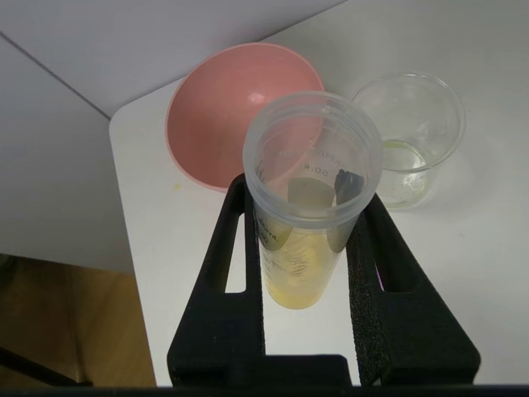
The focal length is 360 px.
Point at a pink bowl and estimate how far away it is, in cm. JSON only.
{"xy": [254, 72], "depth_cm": 35.7}
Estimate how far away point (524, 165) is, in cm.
32.0
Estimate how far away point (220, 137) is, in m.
0.38
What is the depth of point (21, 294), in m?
1.29
